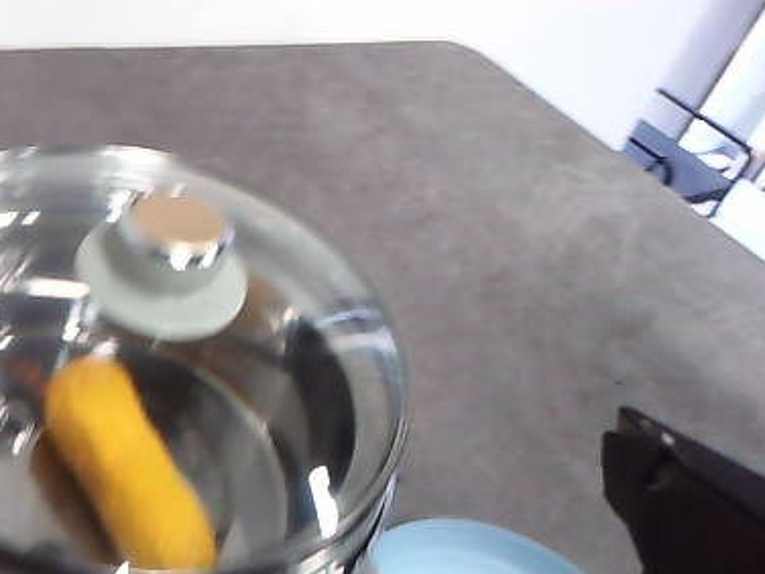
Question: The lid located at (33, 259), relative to the gripper: left side or right side? Reply in plain English.
Answer: Left for the lid located at (33, 259).

Question: Does the corn lie on the left-hand or right-hand side of the gripper? Reply in plain English.
Answer: Hmm, left.

Question: Range to the lid located at (33, 259)? Reply in plain English.
Answer: It's roughly 0.438 metres from the lens.

